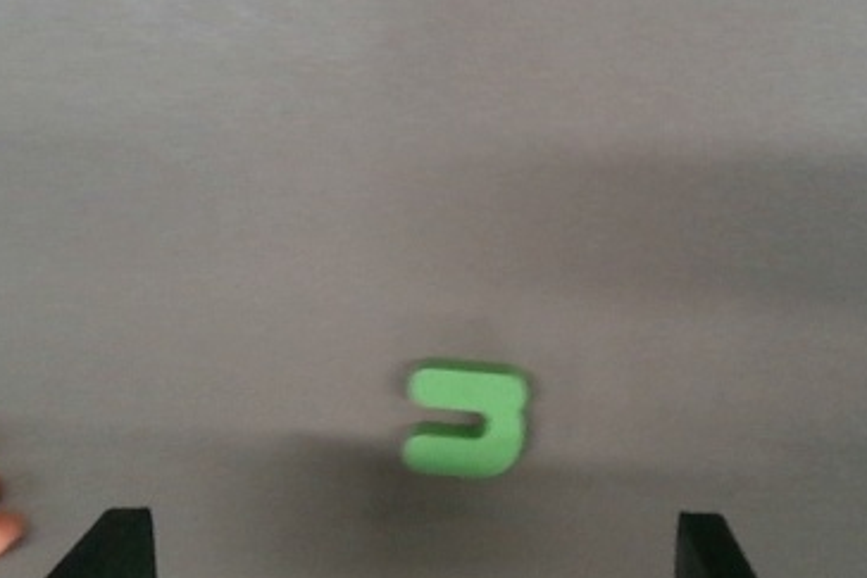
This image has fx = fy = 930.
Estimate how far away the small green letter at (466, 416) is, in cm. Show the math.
True span ≈ 2.4 cm
Endpoints: (462, 477), (470, 365)
Apparent span = √((470 − 462)² + (477 − 365)²) = 112 px
Distance = focal length × true span ÷ apparent span = 930 × 2.4 ÷ 112 = 19.9 cm
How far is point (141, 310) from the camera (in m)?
0.20
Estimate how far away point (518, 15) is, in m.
0.19
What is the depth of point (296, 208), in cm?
19.6
